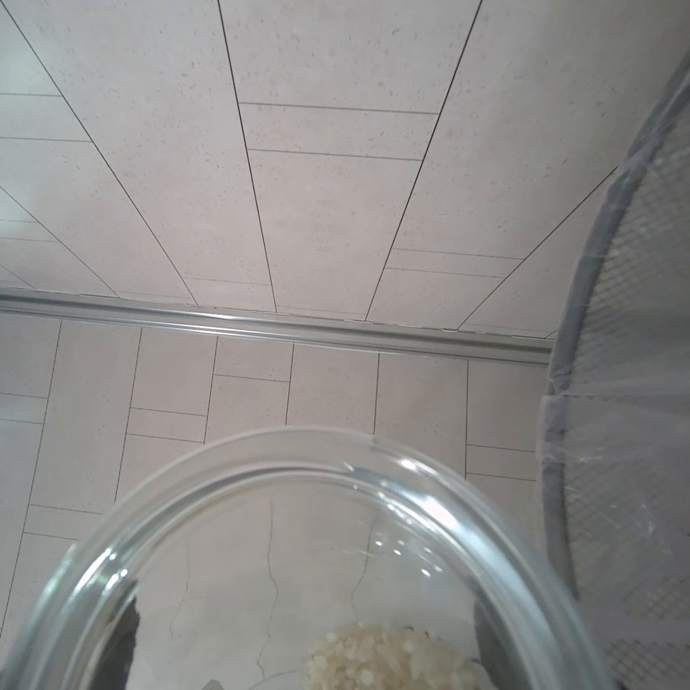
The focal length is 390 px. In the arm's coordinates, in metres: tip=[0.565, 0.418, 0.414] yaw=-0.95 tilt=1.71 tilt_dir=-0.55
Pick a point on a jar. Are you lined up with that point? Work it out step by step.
Jar: at (300, 526)
Spot straight below the gripper: (423, 610)
Error right in the picture ≈ 0.014 m, after correcting for the viewing angle (in raw pixels, the point is left of the landing spot)
Error up in the picture ≈ -0.001 m
Picture right, in the arm's axes = (cos(yaw), sin(yaw)) = (cos(-0.95), sin(-0.95)) = (0.582, -0.813)
Picture up, in the arm's axes = (-sin(yaw), cos(yaw)) = (0.813, 0.582)
Move = error right · picture right + error up · picture up = 0.014 · (0.582, -0.813) + (-0.001) · (0.813, 0.582) = (0.007, -0.012) m
Goal = tip + move = (0.565, 0.418) + (0.007, -0.012) = (0.572, 0.406) m
Length of the move = √(0.007² + (-0.012)²) = 0.014 m
Lined up (within 0.02 m)? 0.014 < 0.02, so yes
